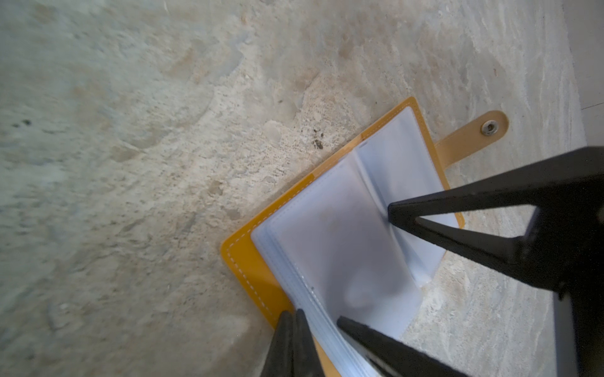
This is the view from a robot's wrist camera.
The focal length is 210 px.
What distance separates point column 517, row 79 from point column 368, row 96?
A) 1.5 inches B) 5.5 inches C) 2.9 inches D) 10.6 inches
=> D
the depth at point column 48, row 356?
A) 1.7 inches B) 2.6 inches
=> B
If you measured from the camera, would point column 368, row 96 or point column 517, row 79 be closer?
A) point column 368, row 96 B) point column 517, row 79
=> A
